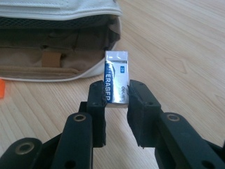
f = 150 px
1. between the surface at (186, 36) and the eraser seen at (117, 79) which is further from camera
The surface at (186, 36), it's more distant.
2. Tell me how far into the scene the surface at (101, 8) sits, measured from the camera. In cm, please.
The camera is 13.7 centimetres from the surface at (101, 8).
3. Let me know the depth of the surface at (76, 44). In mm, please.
It's about 206 millimetres away.
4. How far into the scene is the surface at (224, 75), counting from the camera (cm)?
It's 18.3 centimetres away.
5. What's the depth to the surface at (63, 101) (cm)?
It's roughly 17.3 centimetres from the lens.
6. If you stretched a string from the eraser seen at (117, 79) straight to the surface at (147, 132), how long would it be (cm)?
Approximately 3.6 centimetres.
